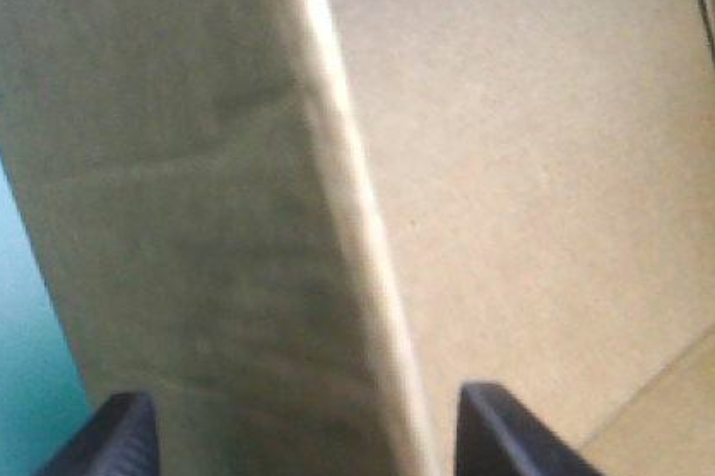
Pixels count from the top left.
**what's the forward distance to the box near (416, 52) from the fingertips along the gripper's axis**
I'd say 123 mm.

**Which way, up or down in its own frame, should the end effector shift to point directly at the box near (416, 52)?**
You'd move up.

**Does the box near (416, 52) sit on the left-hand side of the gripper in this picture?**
No.

